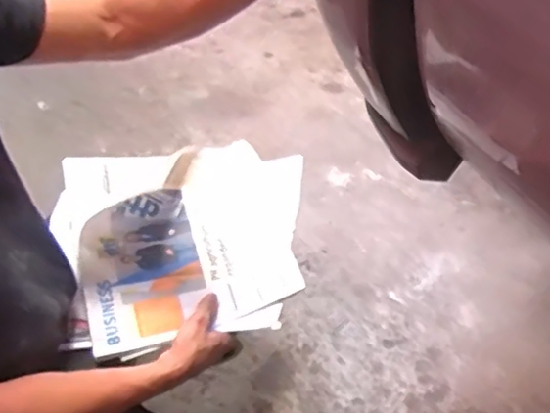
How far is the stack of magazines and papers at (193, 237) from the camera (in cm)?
89.3
